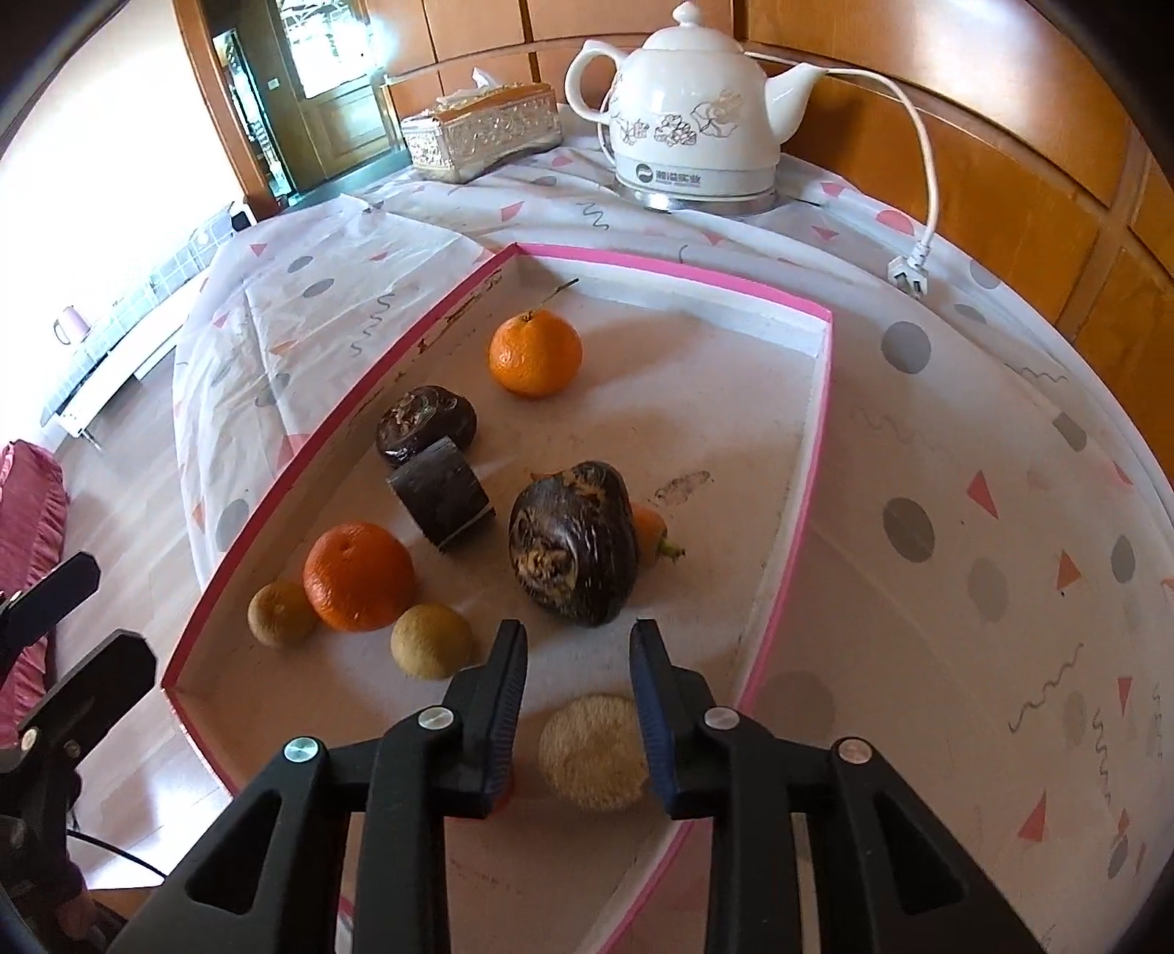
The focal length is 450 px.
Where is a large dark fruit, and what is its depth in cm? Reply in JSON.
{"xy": [574, 541], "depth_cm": 12.3}
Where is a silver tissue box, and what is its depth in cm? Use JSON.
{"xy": [481, 136], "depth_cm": 37.9}
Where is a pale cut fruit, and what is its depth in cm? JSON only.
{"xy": [593, 751], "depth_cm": 10.6}
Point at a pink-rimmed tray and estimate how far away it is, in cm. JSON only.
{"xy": [820, 412], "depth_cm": 14.8}
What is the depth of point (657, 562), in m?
0.155
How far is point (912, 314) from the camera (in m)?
0.186
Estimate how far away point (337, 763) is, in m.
0.066
